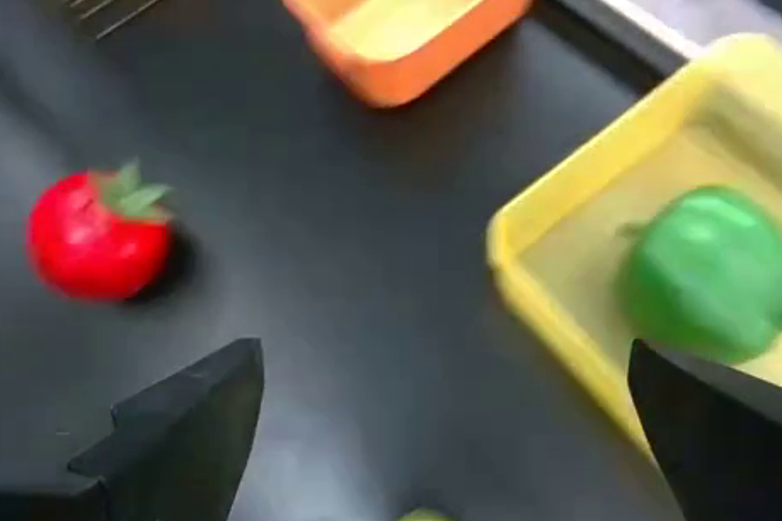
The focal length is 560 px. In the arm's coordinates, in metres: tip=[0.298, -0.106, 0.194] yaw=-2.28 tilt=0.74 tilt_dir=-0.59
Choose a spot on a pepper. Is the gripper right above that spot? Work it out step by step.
Pepper: pixel (716, 291)
Spot straight below the gripper: (470, 444)
Gap right in the picture ≈ 0.110 m
Gap up in the picture ≈ 0.059 m
Picture right, in the arm's axes = (cos(yaw), sin(yaw)) = (cos(-2.28), sin(-2.28)) = (-0.651, -0.759)
Picture up, in the arm's axes = (-sin(yaw), cos(yaw)) = (0.759, -0.651)
Move = gap right · picture right + gap up · picture up = 0.110 · (-0.651, -0.759) + 0.059 · (0.759, -0.651) = (-0.027, -0.122) m
New position = tip + move = (0.298, -0.106) + (-0.027, -0.122) = (0.271, -0.228) m
Length of the move = √((-0.027)² + (-0.122)²) = 0.125 m
Lined up (within 0.02 m)? 0.125 ≥ 0.02, so no
